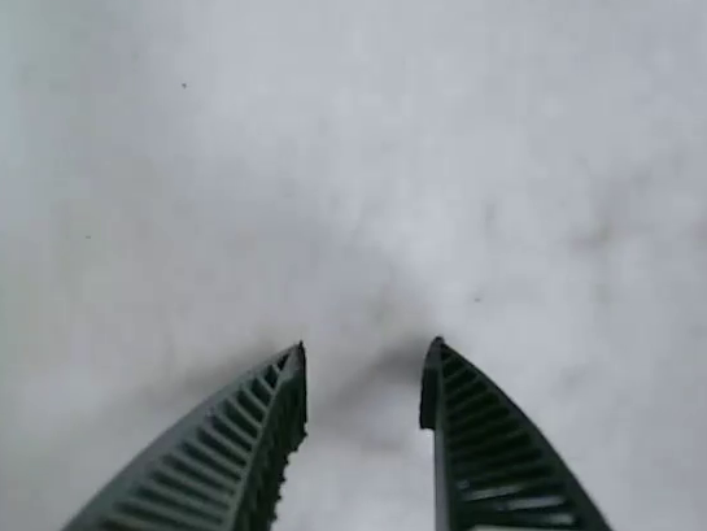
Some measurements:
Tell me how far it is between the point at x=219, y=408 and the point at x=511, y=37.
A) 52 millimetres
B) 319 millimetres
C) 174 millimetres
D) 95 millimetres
D)
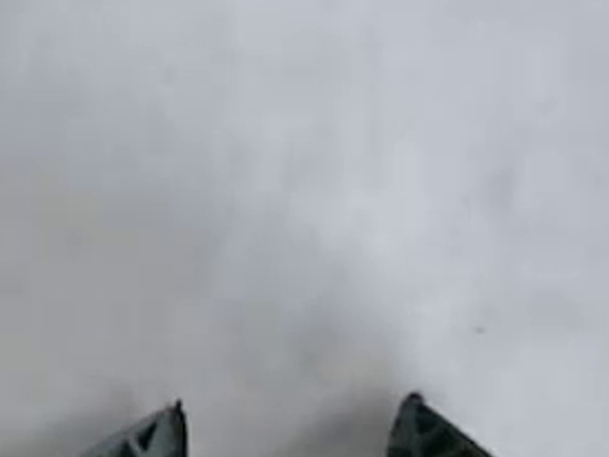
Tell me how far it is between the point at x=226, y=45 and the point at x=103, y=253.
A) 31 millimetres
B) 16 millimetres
A)
